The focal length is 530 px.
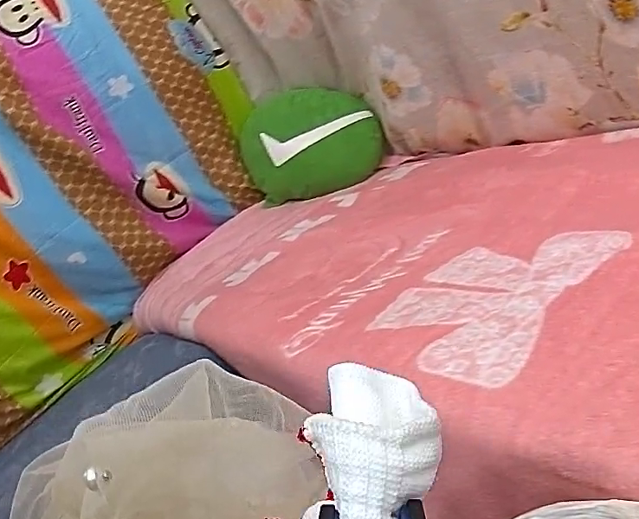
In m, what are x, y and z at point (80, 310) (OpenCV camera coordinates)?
(-0.539, 0.090, 1.125)

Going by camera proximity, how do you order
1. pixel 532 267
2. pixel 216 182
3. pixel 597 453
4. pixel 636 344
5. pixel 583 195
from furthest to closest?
pixel 216 182, pixel 583 195, pixel 532 267, pixel 636 344, pixel 597 453

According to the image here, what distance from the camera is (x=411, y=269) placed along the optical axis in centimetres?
68.1

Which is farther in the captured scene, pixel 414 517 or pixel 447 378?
pixel 447 378

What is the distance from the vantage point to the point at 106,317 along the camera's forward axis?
1175mm

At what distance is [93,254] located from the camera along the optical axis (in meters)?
1.135

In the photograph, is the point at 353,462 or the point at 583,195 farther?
the point at 583,195

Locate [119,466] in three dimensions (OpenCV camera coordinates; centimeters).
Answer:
(-6.8, 6.5, 16.1)

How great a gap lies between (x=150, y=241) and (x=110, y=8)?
0.598 meters

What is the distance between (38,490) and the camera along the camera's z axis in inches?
6.22

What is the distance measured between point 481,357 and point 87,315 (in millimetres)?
965

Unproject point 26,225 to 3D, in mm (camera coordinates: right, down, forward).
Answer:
(-623, -107, 1033)

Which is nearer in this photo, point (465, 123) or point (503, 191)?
point (503, 191)

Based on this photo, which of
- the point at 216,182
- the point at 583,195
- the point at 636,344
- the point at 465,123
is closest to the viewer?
the point at 636,344

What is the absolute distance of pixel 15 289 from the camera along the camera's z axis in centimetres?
102.1

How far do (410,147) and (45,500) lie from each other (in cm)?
120.7

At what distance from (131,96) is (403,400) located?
123.1 cm

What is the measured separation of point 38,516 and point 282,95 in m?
1.321

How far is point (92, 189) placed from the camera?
3.700 ft

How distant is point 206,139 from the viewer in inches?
51.77

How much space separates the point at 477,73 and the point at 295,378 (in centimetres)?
72.4

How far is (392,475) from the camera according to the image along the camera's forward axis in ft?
0.354

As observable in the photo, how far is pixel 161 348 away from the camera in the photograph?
1039mm
